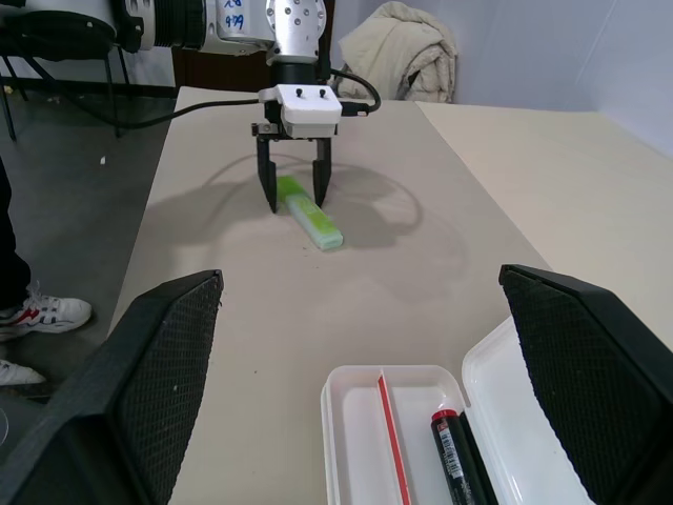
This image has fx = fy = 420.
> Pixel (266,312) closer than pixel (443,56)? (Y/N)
Y
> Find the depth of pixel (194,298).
8.4 centimeters
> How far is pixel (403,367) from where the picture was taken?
27.7 centimeters
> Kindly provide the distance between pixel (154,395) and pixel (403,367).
23.2 centimeters
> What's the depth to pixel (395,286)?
35.5 centimeters
